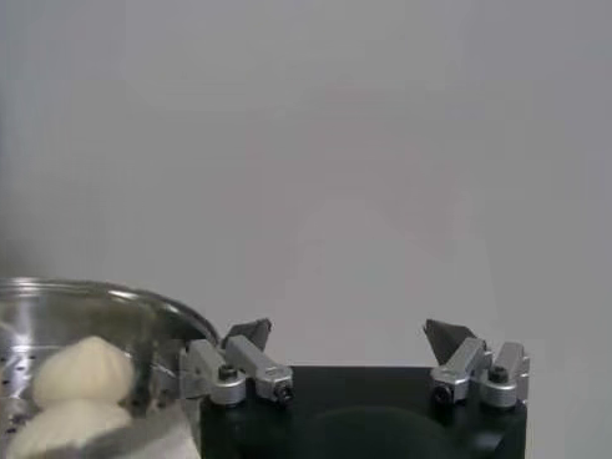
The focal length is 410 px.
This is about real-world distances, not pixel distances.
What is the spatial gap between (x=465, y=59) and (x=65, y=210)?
2.723ft

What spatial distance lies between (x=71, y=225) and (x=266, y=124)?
531 millimetres

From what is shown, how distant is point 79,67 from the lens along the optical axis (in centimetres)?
87.3

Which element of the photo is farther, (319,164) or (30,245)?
(30,245)

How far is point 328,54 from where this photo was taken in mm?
530

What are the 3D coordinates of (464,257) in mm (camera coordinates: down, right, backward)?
(30, 169, -424)

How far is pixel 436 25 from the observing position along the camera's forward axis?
446 millimetres

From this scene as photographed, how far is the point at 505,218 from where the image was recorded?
1.312 ft

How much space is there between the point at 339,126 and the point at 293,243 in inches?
6.53

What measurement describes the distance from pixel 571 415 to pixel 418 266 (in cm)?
20.2

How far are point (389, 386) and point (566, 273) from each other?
0.302m

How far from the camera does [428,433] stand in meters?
0.126

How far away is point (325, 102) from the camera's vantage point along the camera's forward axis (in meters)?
0.529

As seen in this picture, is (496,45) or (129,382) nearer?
(129,382)

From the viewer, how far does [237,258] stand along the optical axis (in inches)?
24.15

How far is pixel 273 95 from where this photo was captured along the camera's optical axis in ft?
1.909

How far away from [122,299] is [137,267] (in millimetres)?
324

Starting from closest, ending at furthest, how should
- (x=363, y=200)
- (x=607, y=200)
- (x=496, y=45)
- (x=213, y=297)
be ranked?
(x=607, y=200), (x=496, y=45), (x=363, y=200), (x=213, y=297)

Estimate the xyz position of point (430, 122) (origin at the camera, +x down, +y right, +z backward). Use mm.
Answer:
(-119, 140, -448)

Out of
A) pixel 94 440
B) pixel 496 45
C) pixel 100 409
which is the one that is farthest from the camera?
pixel 496 45

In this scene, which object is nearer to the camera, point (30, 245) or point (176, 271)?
point (176, 271)

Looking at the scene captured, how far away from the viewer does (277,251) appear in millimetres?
572

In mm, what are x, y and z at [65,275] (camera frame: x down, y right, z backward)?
(95, -501, -878)
